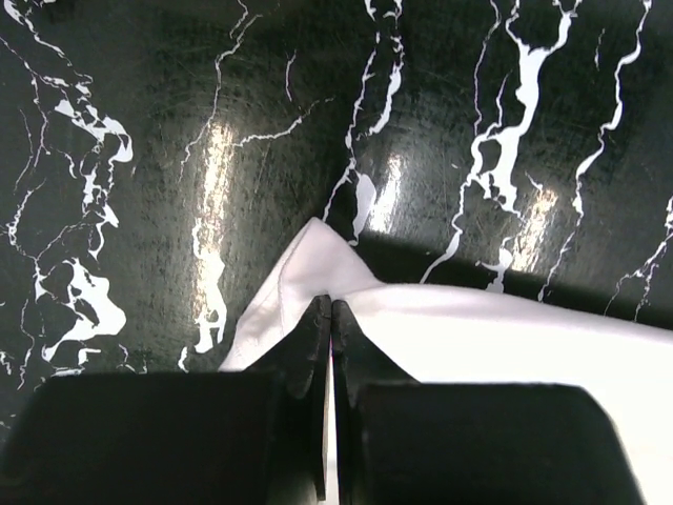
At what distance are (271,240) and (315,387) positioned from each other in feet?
0.36

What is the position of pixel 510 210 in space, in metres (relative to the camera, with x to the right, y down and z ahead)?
(0.074, -0.019, 0.174)

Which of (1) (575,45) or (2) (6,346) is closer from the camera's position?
(1) (575,45)

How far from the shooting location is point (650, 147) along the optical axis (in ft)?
0.55

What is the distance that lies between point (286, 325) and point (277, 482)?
0.12 meters

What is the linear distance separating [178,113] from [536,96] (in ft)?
0.45

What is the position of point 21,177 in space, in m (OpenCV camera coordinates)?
(-0.127, -0.032, 0.162)

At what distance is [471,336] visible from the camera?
17.3cm

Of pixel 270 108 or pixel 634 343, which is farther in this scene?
pixel 634 343

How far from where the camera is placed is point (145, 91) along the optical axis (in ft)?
0.50

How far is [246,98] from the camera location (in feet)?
0.51

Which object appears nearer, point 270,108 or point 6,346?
point 270,108

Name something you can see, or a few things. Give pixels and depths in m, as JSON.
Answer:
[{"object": "white cloth", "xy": [474, 336], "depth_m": 0.174}]

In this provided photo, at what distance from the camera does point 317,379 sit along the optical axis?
7.9cm

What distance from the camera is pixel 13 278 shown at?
179mm

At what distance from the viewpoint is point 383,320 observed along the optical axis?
16.5 centimetres

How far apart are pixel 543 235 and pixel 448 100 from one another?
0.239 feet

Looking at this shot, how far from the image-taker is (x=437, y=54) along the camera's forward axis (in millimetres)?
151
